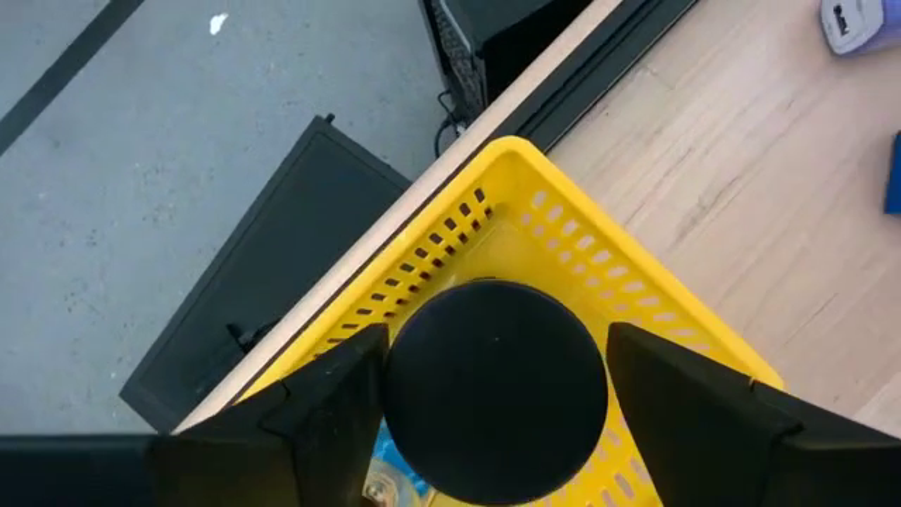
Give the along-axis distance from the fingertip plane to the yellow tray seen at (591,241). (in cm) Reply in plain English.
Answer:
3.7 cm.
how much to nudge the hand left or right for the yellow tray
(in cm) Reply in plain English.
Answer:
About 3.2 cm to the right.
I need to line up with the black round cap. How far sideways? (in cm) Reply in plain English.
Answer:
Maybe 0.3 cm to the left.
